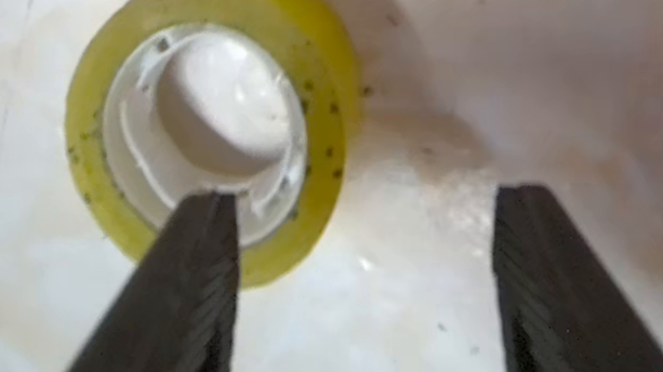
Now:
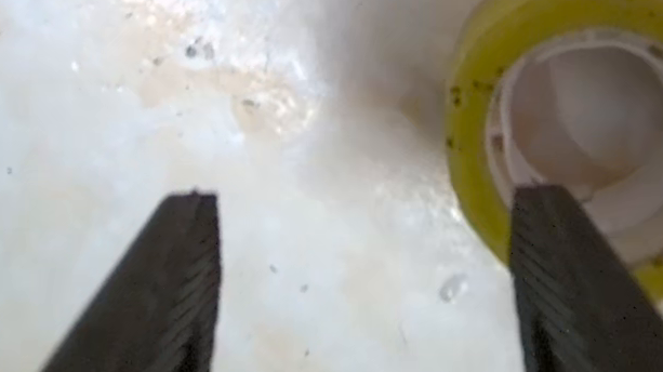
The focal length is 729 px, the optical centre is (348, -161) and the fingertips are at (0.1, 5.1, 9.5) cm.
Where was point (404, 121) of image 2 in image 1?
[599, 187]
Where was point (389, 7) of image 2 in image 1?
[593, 64]
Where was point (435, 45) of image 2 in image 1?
[642, 110]
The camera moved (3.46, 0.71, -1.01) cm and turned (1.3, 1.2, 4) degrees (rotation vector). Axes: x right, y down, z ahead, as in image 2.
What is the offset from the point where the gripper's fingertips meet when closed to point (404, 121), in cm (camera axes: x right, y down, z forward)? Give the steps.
Match in image 1: (599, 187)
Lens distortion: small
With the camera's turn undone = (599, 187) rotated by (-1.3, -1.2, -4) degrees = (609, 187)
Parallax in x = 609 − 404 = 205 px
Pixels from centre = 609 − 348 = 261 px
Depth = (focal length × move right − pixels from centre × move ahead) ÷ parallax = (729 × 3.46 − 261 × (-1.01)) ÷ 205 = (2522.34 − (-263.61)) ÷ 205 = 2785.95 ÷ 205 = 13.6 cm
Right of the camera ≈ 1.0 cm
Down from the camera ≈ 4.9 cm
From the fingertips = (right, down, depth) − fingertips = (1.0, 4.9, 13.6) − (0.1, 5.1, 9.5) = (0.9, -0.2, 4.1) cm
If I closed now, would that point be between the fingertips? no
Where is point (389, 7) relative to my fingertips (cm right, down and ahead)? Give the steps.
Match in image 1: (593, 64)
Lens distortion: small
With the camera's turn undone = (593, 64) rotated by (-1.3, -1.2, -4) degrees = (593, 63)
Parallax in x = 593 − 389 = 204 px
Pixels from centre = 593 − 348 = 245 px
Depth = (focal length × move right − pixels from centre × move ahead) ÷ parallax = (729 × 3.46 − 245 × (-1.01)) ÷ 204 = (2522.34 − (-247.45)) ÷ 204 = 2769.79 ÷ 204 = 13.6 cm
Right of the camera ≈ 0.8 cm
Down from the camera ≈ 2.9 cm
From the fingertips = (right, down, depth) − fingertips = (0.8, 2.9, 13.6) − (0.1, 5.1, 9.5) = (0.7, -2.2, 4.1) cm
If I closed now, would that point be between the fingertips? no
